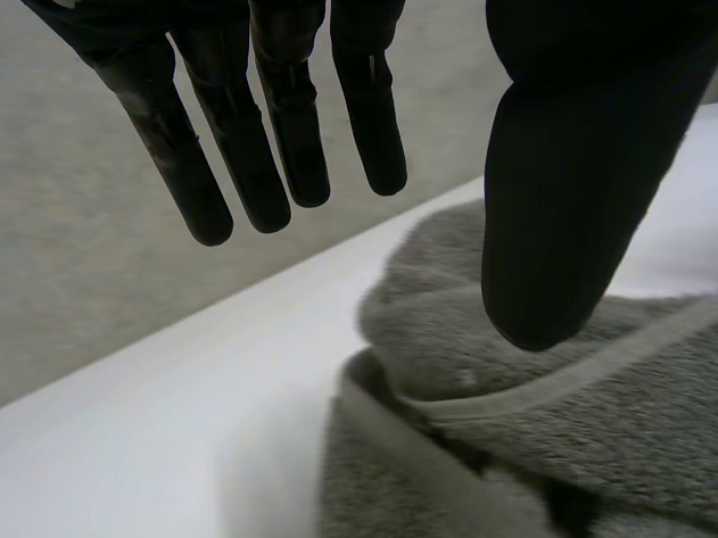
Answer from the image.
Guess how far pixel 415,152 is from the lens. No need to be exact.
Approximately 744 mm.
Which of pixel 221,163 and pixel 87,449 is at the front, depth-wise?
I'd say pixel 87,449.
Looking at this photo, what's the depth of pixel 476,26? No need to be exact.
749 mm or so.
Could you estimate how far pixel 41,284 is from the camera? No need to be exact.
560 mm, roughly.
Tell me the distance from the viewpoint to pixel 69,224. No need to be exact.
It's about 562 mm away.
